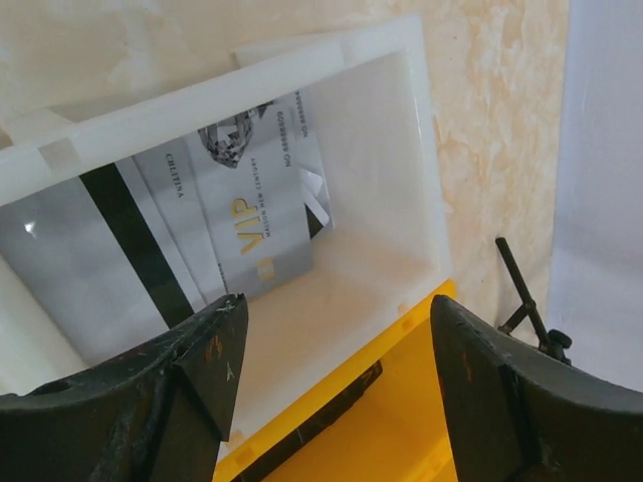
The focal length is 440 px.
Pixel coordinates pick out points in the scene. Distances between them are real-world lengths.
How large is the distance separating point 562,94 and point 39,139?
0.40m

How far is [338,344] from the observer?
17.9 cm

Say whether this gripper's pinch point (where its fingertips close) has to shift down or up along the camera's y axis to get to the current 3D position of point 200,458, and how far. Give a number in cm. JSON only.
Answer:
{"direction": "down", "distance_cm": 2.9}

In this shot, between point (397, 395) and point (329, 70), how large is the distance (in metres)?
0.22

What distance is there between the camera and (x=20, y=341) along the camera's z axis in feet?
0.46

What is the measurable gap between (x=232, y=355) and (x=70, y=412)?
2.94 inches

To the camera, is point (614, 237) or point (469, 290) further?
point (614, 237)

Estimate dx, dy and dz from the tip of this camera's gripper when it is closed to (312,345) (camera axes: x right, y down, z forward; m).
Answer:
(-0.008, 0.022, 0.032)

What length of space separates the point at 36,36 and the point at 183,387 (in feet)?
0.46

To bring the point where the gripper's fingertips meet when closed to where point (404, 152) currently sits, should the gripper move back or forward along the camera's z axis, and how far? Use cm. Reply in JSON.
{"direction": "forward", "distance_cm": 3.1}

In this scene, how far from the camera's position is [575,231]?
1.435ft

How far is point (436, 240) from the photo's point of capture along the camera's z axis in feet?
0.65

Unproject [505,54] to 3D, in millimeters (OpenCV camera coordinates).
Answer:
(136, -137, 311)

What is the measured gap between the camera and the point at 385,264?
215mm

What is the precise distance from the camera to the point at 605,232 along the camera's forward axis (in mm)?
412

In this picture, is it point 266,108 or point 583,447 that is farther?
point 266,108

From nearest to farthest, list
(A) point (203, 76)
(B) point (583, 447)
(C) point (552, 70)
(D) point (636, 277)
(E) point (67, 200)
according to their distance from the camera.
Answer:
(B) point (583, 447) < (E) point (67, 200) < (A) point (203, 76) < (C) point (552, 70) < (D) point (636, 277)

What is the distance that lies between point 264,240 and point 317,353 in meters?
0.06

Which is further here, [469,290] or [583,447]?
[469,290]

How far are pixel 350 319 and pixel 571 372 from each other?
0.11 meters

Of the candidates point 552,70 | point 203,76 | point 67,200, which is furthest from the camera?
point 552,70

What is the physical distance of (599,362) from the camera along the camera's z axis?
0.48 meters

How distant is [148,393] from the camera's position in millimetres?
76

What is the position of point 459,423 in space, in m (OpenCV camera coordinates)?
(0.035, 0.046, 0.107)

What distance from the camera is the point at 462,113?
0.30 metres

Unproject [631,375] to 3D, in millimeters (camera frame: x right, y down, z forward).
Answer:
(342, 148, 453)

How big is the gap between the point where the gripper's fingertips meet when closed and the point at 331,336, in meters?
0.04
